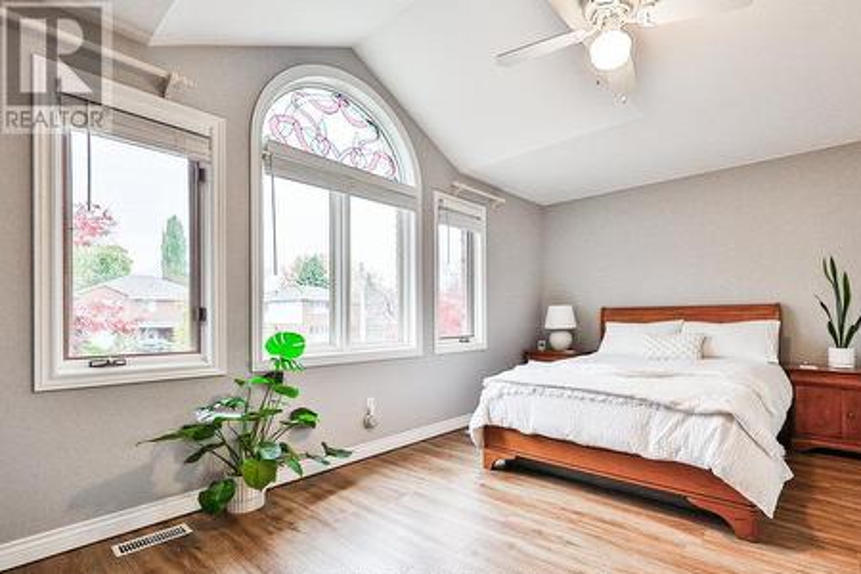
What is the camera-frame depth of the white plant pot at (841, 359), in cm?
335.4
